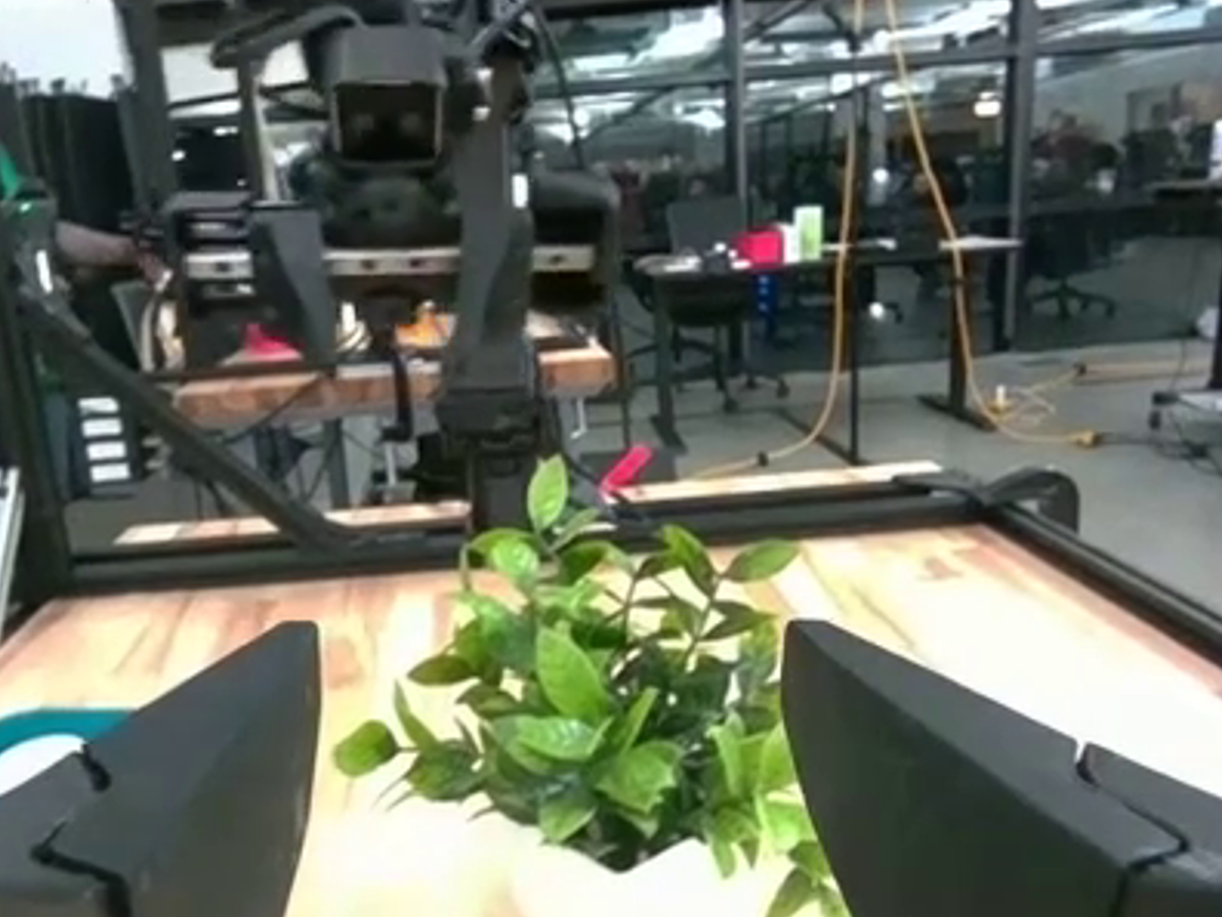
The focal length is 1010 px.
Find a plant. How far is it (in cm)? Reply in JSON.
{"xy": [624, 724], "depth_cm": 30.3}
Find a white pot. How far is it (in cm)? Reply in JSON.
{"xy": [624, 912], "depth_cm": 32.0}
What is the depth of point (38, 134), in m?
3.432
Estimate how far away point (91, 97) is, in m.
3.519
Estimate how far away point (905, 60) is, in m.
3.950
